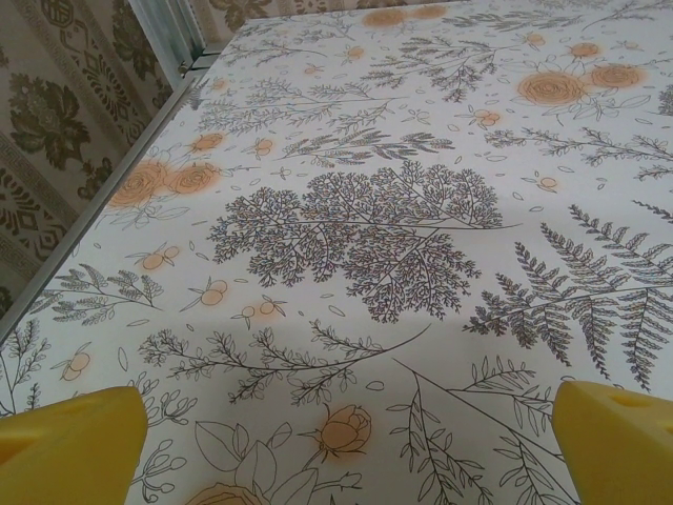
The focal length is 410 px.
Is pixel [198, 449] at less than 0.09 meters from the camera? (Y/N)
N.
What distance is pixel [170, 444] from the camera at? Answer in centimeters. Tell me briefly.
Pixel [170, 444] lies at roughly 15.9 centimeters from the camera.
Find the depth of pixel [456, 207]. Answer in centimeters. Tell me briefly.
The camera sees pixel [456, 207] at a depth of 21.4 centimeters.
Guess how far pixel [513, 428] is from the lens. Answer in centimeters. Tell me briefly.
From where the picture was taken, pixel [513, 428] is about 14.4 centimeters away.
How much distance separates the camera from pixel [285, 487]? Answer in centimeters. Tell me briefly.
The estimated depth of pixel [285, 487] from the camera is 14.4 centimeters.
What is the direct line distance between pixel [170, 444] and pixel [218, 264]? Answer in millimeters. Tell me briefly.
The distance from pixel [170, 444] to pixel [218, 264] is 89 millimeters.
